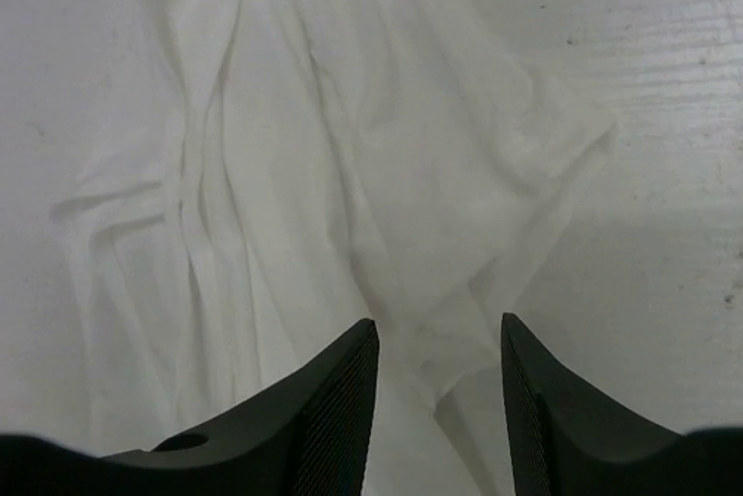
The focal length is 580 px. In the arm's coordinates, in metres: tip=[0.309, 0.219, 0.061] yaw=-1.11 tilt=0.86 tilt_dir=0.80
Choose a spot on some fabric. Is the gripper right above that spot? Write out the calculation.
Fabric: at (345, 157)
Spot straight below the gripper: (486, 305)
Gap right in the picture ≈ -0.048 m
Gap up in the picture ≈ 0.049 m
Picture right, in the arm's axes = (cos(yaw), sin(yaw)) = (cos(-1.11), sin(-1.11)) = (0.445, -0.896)
Picture up, in the arm's axes = (-sin(yaw), cos(yaw)) = (0.896, 0.445)
Move = gap right * picture right + gap up * picture up = -0.048 * (0.445, -0.896) + 0.049 * (0.896, 0.445) = (0.023, 0.065) m
New position = tip + move = (0.309, 0.219) + (0.023, 0.065) = (0.332, 0.284) m
Distance to move = sqrt(0.023^2 + 0.065^2) = 0.069 m
Lined up (within 0.02 m)? 0.069 >= 0.02, so no
